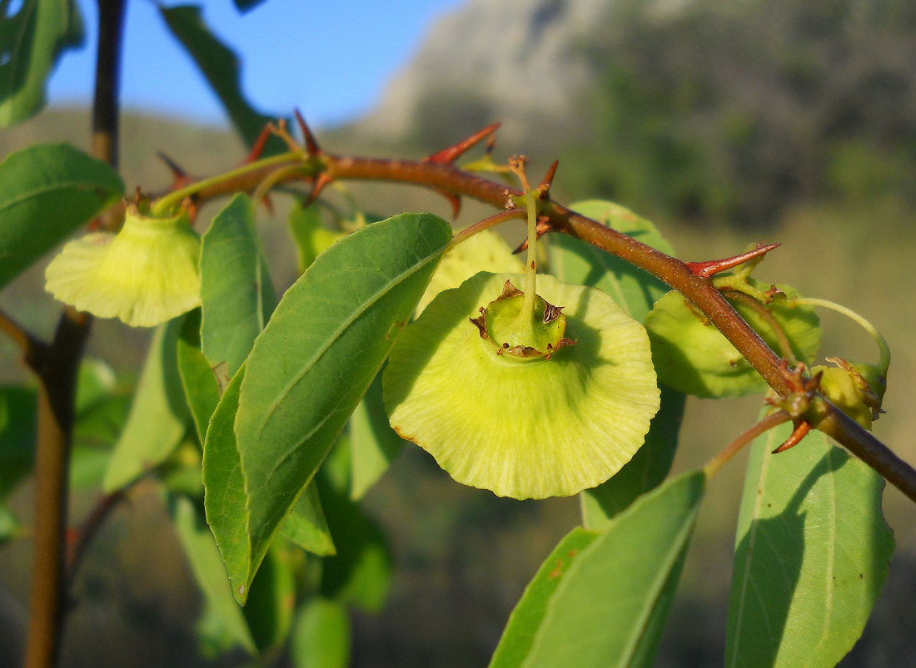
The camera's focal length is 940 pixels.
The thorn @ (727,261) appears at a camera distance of 87 millimetres.
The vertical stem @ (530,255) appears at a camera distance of 81 millimetres.
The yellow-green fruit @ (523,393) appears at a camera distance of 83 millimetres.
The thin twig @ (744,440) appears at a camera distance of 81 millimetres.
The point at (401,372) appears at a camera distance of 86 millimetres.
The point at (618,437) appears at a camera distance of 83 millimetres.
